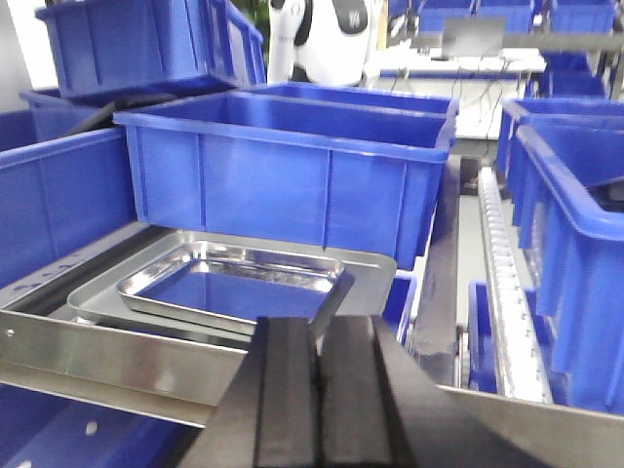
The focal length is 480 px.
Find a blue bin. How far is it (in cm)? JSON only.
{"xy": [232, 163], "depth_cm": 66.7}
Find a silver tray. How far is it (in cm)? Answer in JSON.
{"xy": [297, 280], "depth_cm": 62.5}
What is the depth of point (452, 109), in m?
0.92
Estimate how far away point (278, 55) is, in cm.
153.8
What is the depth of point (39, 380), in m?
0.52
